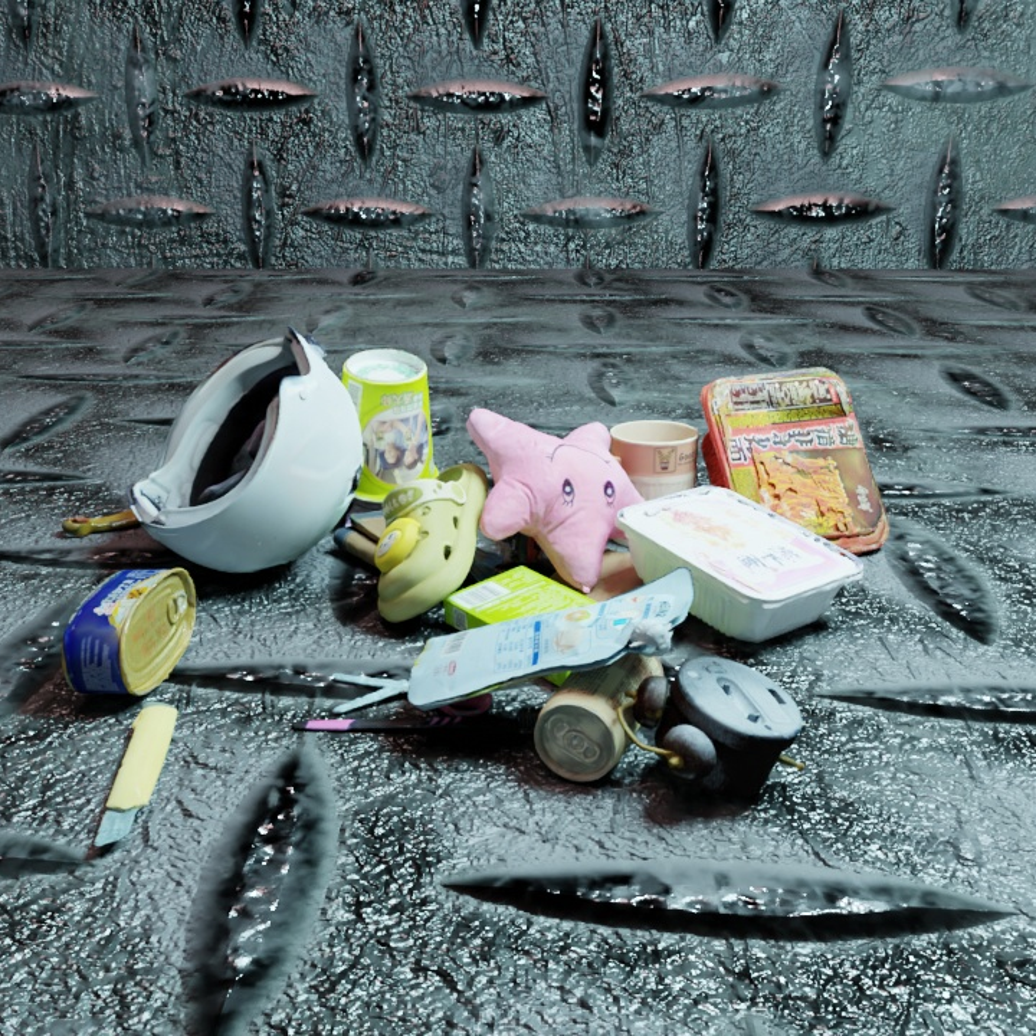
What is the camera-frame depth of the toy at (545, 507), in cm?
114.8
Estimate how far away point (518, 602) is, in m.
1.03
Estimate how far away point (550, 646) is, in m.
0.87
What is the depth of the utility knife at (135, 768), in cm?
85.2
